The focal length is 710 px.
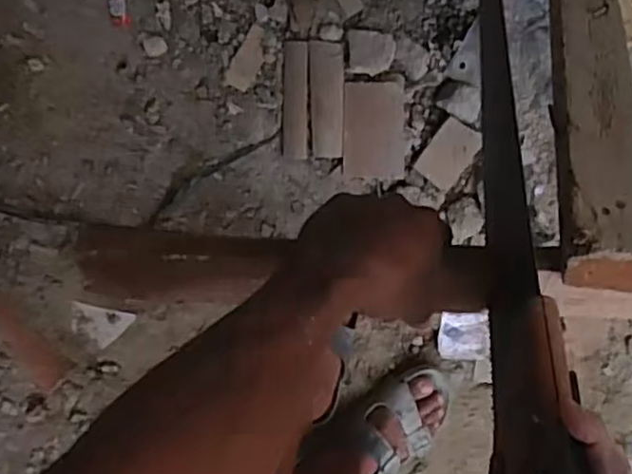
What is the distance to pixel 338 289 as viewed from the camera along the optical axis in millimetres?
378

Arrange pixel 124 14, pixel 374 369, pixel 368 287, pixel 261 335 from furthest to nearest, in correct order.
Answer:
pixel 374 369
pixel 124 14
pixel 368 287
pixel 261 335

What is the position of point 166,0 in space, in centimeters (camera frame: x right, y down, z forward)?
(-19.0, -30.2, 89.9)

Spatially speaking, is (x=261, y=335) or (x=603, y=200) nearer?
(x=261, y=335)

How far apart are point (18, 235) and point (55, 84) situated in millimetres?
204

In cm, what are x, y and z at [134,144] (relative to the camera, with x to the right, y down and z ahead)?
(-23.6, -12.1, 93.6)

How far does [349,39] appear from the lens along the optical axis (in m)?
0.897

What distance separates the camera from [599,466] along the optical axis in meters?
0.344

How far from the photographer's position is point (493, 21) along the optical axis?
2.873 ft

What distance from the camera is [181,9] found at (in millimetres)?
900

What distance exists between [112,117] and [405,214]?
593mm

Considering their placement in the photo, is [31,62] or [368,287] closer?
[368,287]

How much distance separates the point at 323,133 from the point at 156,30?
0.251m

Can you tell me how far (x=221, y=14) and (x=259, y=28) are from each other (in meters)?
0.051

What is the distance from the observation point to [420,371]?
0.981 m

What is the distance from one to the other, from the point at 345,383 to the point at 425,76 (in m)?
0.432

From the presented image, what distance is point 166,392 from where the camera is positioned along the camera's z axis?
11.79 inches

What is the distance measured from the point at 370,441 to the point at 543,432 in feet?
1.977

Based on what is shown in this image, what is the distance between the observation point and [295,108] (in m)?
0.916

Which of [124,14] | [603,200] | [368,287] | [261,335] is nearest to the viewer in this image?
[261,335]

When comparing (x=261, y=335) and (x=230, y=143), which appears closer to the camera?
(x=261, y=335)

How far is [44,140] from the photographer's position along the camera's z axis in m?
0.934

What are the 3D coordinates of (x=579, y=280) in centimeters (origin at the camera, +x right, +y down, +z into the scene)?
(17.3, 2.9, 45.5)
